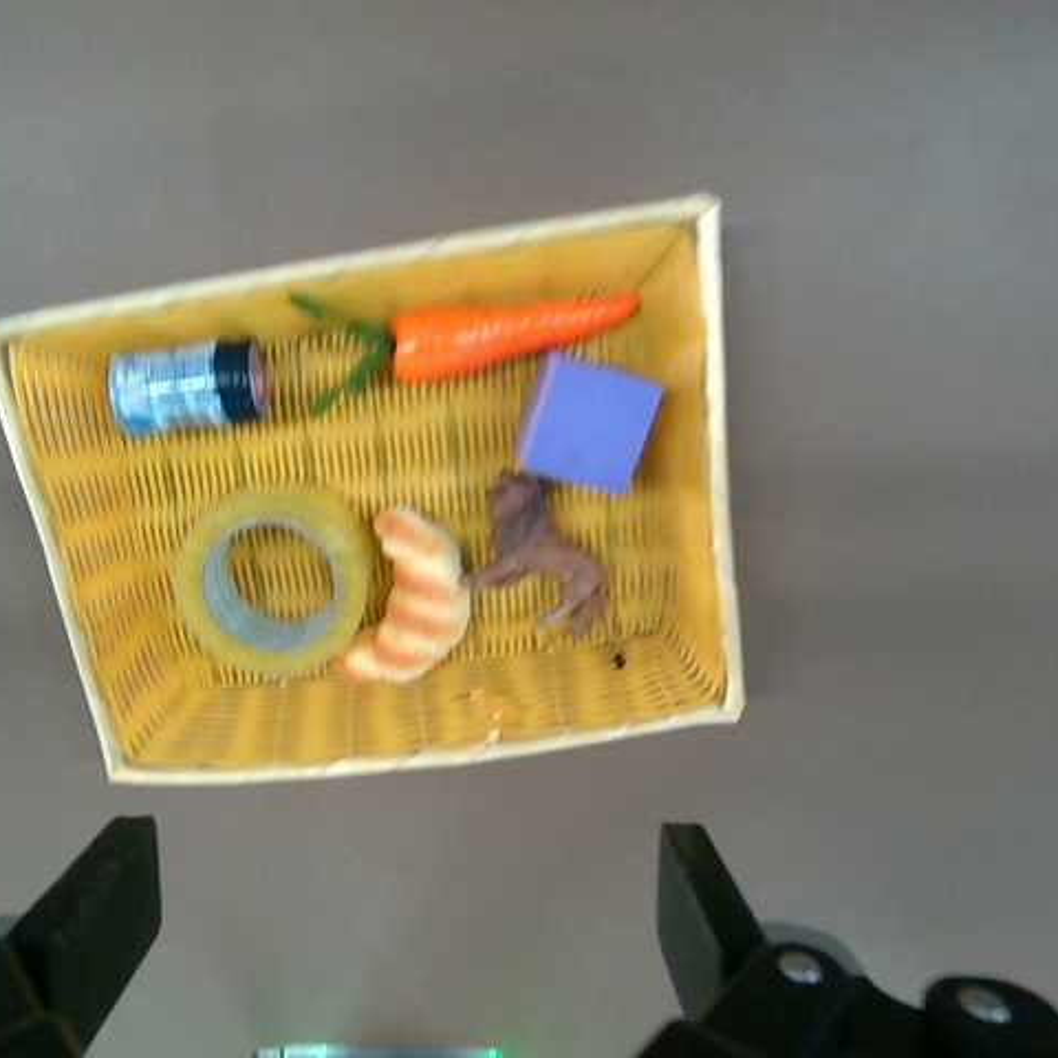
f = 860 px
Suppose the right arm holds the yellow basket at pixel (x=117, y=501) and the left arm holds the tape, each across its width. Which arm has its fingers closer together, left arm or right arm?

left arm

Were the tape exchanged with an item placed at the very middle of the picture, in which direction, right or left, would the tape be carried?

right

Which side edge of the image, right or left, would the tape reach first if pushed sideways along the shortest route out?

left

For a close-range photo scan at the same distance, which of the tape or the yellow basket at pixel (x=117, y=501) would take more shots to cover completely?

the yellow basket

